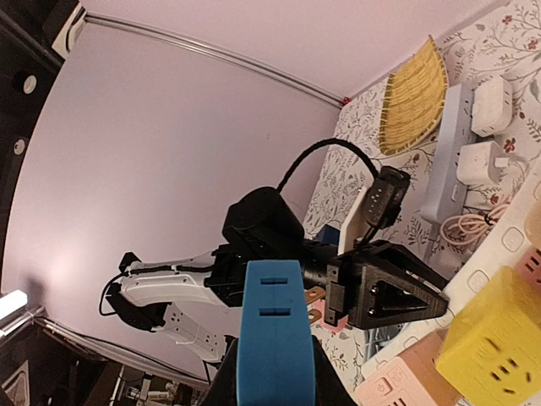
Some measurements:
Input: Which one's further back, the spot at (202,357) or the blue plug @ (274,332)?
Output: The spot at (202,357).
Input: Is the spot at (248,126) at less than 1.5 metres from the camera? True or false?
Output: True.
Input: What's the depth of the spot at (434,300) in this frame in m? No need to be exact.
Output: 0.20 metres.
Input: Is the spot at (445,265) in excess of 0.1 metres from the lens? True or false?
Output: True.
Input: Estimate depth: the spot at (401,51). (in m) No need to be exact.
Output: 0.52 metres.
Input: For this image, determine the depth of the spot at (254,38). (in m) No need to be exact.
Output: 0.70 metres.
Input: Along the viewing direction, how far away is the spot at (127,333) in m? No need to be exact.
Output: 0.77 metres.
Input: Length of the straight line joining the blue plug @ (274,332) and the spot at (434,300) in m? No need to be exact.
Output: 0.19 metres.
